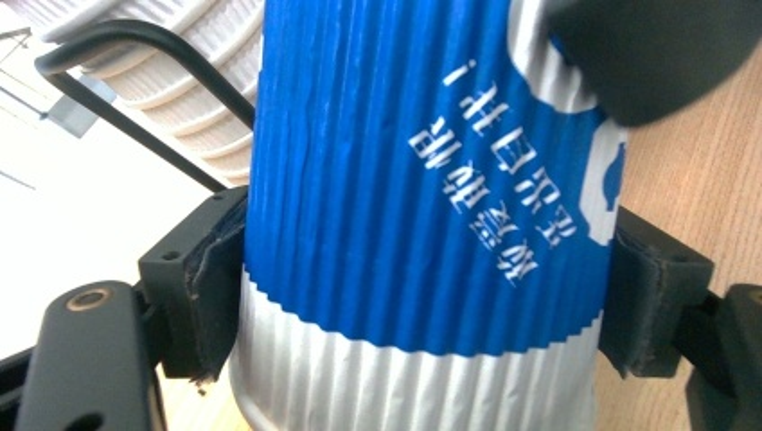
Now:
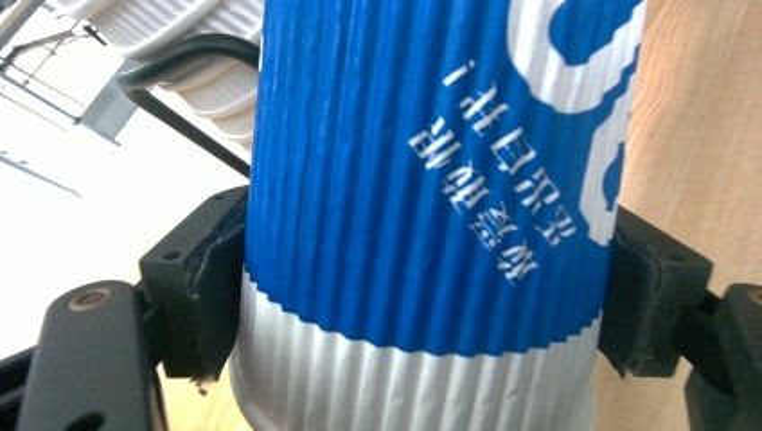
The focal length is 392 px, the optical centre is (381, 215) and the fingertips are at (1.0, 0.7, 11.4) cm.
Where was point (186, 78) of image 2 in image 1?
[106, 64]
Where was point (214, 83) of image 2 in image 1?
[137, 71]
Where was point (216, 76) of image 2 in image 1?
[138, 64]
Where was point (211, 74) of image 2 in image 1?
[132, 62]
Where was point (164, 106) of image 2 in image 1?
[93, 95]
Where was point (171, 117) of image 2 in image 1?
[101, 107]
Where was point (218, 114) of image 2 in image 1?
[146, 104]
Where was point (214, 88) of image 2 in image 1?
[137, 77]
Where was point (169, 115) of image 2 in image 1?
[99, 104]
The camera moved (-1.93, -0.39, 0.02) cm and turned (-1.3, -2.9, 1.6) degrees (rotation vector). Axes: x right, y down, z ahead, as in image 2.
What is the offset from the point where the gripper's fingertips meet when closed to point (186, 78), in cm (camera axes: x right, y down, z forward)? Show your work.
Match in image 1: (106, 64)
Lens distortion: small
Without the rotation = (106, 64) rotated by (1.3, 2.9, -1.6) degrees = (128, 66)
Disparity in x = 128 - 186 = -58 px
Pixels from centre = 128 - 381 = -253 px
Depth = (focal length × move right - pixels from centre × move ahead) / disparity = (392 × (-1.93) - (-253) × 0.02) / (-58) = (-756.56 - (-5.06)) / (-58) = -751.5 / (-58) = 13.0 cm
Right of the camera = (x - centre x) × depth / focal length = (186 - 381) × 13.0 / 392 = -6.5 cm
Down from the camera = (y - centre y) × depth / focal length = (78 - 215) × 13.0 / 392 = -4.5 cm
From the fingertips = (right, down, depth) - fingertips = (-6.5, -4.5, 13.0) - (1.0, 0.7, 11.4) = (-7.5, -5.2, 1.6) cm
Between the fingers? no
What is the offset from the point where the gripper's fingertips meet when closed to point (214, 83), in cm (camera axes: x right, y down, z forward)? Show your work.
Match in image 1: (137, 71)
Lens distortion: small
Without the rotation = (137, 71) rotated by (1.3, 2.9, -1.6) degrees = (158, 72)
Disparity in x = 158 - 214 = -56 px
Pixels from centre = 158 - 381 = -223 px
Depth = (focal length × move right - pixels from centre × move ahead) / disparity = (392 × (-1.93) - (-223) × 0.02) / (-56) = (-756.56 - (-4.46)) / (-56) = -752.1 / (-56) = 13.4 cm
Right of the camera = (x - centre x) × depth / focal length = (214 - 381) × 13.4 / 392 = -5.7 cm
Down from the camera = (y - centre y) × depth / focal length = (83 - 215) × 13.4 / 392 = -4.5 cm
From the fingertips = (right, down, depth) - fingertips = (-5.7, -4.5, 13.4) - (1.0, 0.7, 11.4) = (-6.7, -5.2, 2.0) cm
Between the fingers? no
